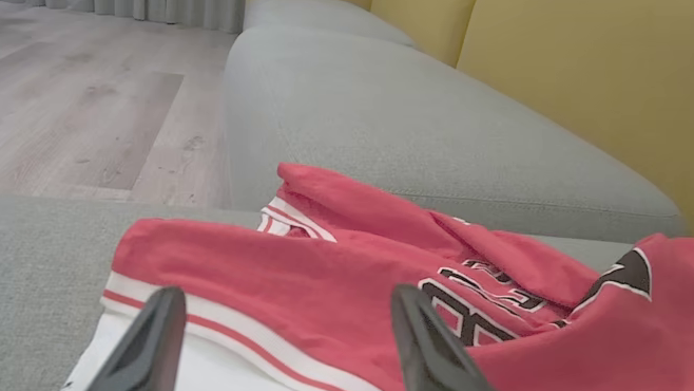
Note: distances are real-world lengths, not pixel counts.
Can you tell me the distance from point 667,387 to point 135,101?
71.79 inches

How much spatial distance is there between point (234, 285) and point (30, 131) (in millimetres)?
1412

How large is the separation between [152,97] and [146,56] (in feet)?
2.29

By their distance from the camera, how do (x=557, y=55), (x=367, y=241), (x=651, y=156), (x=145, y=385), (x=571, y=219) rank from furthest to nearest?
(x=557, y=55), (x=651, y=156), (x=571, y=219), (x=367, y=241), (x=145, y=385)

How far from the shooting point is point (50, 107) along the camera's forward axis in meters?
1.57

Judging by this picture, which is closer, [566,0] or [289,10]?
[566,0]

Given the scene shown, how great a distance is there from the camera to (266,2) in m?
2.15

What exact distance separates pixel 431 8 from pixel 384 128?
132.3 cm

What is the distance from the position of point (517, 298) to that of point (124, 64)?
7.472 ft

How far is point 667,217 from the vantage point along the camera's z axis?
28.15 inches

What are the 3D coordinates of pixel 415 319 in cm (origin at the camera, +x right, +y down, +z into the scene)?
(1.2, 2.3, 9.4)

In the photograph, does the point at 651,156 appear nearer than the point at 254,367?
No

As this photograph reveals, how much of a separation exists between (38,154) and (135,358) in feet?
4.56

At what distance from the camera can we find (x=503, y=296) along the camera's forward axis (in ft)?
1.02

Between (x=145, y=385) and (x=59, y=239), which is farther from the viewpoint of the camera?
(x=59, y=239)

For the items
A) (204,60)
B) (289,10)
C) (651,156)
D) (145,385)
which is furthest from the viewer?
(204,60)

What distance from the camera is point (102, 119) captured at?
1546 millimetres

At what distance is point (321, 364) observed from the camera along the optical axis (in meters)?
0.21

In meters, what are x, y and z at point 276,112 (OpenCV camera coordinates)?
(-0.107, -0.123, 0.785)

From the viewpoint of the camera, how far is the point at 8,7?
9.652 feet

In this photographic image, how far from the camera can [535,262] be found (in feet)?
1.13

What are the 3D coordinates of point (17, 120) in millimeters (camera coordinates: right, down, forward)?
(-948, -221, 1408)

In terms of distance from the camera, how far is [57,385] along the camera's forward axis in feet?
0.61
